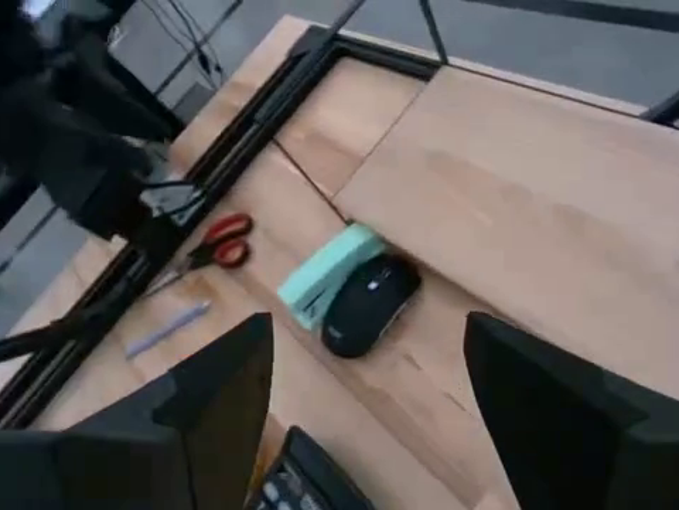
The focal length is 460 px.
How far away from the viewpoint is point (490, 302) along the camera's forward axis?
0.368m

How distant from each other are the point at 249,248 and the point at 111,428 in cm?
52.3

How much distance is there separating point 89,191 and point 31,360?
28.8cm

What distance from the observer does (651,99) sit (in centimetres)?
134.3

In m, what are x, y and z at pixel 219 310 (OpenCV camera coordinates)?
(-0.143, 0.067, 0.547)

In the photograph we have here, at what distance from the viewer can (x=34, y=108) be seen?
0.910 feet

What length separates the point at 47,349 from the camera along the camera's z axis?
620mm

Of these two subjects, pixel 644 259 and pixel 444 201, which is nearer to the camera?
pixel 644 259

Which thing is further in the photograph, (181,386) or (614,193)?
(614,193)

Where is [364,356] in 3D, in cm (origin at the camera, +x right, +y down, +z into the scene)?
(2.3, 9.7, 44.1)

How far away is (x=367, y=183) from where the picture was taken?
0.476 meters

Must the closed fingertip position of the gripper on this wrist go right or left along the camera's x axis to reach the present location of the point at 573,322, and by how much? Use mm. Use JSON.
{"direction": "right", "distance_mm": 160}

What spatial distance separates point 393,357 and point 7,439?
16.08 inches

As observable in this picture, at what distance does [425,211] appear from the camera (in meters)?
0.432

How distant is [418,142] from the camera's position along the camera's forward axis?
0.474 m

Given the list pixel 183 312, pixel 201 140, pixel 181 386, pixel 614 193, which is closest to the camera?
pixel 181 386

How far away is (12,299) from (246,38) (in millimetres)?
1898

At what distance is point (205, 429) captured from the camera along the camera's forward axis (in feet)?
0.203

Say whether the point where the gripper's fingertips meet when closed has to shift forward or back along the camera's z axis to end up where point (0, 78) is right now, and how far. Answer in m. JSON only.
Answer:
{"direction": "forward", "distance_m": 0.163}

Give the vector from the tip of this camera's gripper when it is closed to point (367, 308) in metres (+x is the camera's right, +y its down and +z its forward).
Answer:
(0.017, 0.030, 0.319)

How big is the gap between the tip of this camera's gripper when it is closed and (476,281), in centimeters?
28.8

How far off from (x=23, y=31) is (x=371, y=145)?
366mm

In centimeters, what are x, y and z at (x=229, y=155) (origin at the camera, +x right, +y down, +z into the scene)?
(-15.9, -14.4, 66.3)

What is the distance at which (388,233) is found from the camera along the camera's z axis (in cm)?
43.8

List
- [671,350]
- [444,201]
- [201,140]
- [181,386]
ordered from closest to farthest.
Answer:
[181,386] → [671,350] → [444,201] → [201,140]

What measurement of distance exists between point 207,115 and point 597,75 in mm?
1297

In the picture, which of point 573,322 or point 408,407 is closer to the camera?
point 573,322
